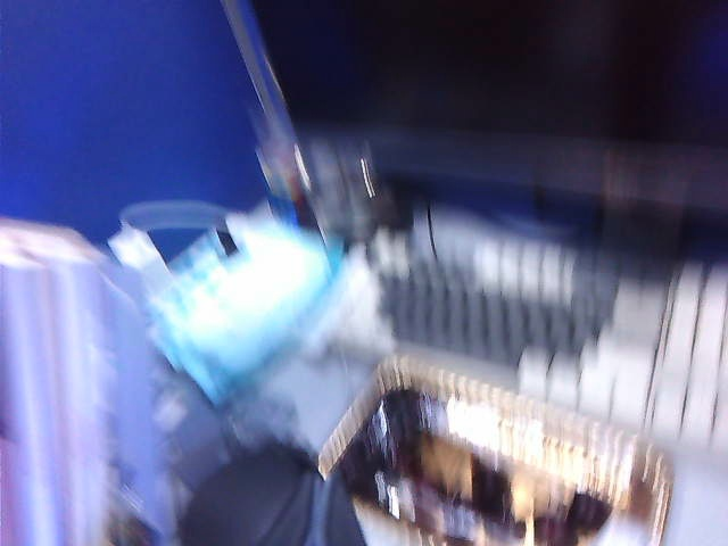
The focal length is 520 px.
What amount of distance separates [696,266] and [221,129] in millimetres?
577

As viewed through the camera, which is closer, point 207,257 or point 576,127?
point 576,127

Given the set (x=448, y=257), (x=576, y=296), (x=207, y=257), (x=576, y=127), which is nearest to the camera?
(x=576, y=127)

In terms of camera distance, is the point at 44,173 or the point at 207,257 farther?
the point at 207,257

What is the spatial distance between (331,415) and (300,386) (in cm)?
5.3

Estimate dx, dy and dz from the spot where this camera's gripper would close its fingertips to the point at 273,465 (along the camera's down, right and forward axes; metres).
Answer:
(0.039, -0.029, 0.108)

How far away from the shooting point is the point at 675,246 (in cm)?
47.4

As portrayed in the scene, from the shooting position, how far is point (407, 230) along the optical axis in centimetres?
65.8

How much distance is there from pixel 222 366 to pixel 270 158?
346 mm

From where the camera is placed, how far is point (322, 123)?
1.664 ft

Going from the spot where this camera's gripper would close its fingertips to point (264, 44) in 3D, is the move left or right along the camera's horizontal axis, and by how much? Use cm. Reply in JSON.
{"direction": "left", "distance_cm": 9.0}

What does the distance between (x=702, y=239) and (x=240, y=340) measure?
0.449 m

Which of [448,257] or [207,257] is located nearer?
[448,257]

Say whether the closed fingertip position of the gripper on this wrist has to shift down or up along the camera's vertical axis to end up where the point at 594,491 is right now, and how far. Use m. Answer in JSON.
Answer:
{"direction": "down", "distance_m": 0.117}

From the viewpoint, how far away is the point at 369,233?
61.7 centimetres

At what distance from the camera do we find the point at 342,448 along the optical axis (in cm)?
42.9

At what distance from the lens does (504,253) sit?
522 millimetres

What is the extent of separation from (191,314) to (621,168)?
431 millimetres

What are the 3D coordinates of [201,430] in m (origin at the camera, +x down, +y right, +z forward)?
(0.149, -0.157, 0.485)

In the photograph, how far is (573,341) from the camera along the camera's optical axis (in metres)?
0.437

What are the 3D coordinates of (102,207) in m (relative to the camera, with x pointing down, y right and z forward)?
(-0.075, -0.316, 0.614)

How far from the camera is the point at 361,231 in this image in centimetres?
62.0

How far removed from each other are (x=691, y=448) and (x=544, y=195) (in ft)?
0.943

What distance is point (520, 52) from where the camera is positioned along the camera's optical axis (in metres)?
0.350

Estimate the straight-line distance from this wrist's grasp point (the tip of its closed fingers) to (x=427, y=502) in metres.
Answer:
0.321

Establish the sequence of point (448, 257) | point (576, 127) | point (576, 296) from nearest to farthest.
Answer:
point (576, 127) → point (576, 296) → point (448, 257)

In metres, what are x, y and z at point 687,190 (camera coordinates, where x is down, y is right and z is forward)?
(-0.053, 0.209, 0.343)
